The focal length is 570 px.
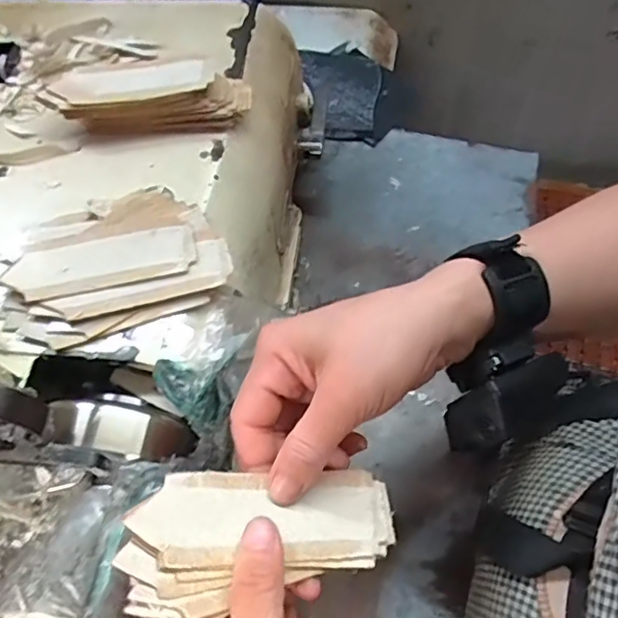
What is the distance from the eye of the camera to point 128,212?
349 mm

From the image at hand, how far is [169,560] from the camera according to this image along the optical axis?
0.23m

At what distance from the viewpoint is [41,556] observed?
26.8 centimetres

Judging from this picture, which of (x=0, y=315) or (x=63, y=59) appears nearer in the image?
(x=0, y=315)

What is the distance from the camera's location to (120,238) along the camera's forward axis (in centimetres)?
33.4

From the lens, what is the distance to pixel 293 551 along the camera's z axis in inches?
9.61

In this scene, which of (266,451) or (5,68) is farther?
(5,68)

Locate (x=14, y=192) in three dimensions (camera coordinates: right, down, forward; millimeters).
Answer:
(-196, -77, 381)

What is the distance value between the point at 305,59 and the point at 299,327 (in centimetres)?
44.2

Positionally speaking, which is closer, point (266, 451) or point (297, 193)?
point (266, 451)

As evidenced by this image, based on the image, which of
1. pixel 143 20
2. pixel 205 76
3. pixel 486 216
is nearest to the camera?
pixel 205 76

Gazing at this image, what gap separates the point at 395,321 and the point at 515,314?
6.9 cm

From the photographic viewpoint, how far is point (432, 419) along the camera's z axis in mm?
428

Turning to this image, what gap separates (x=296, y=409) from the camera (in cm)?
28.5

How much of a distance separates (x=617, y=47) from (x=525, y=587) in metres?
0.57

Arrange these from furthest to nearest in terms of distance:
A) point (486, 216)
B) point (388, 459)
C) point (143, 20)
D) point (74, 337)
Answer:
point (486, 216), point (143, 20), point (388, 459), point (74, 337)

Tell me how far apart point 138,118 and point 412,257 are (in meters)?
0.25

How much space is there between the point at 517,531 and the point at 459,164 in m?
0.35

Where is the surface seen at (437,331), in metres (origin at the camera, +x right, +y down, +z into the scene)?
(0.057, 0.010, 0.256)

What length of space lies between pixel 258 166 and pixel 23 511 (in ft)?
0.88

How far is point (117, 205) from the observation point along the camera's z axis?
35.4 centimetres

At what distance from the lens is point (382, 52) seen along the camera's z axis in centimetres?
62.3

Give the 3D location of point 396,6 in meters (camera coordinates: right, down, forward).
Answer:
(0.096, -0.332, 0.628)
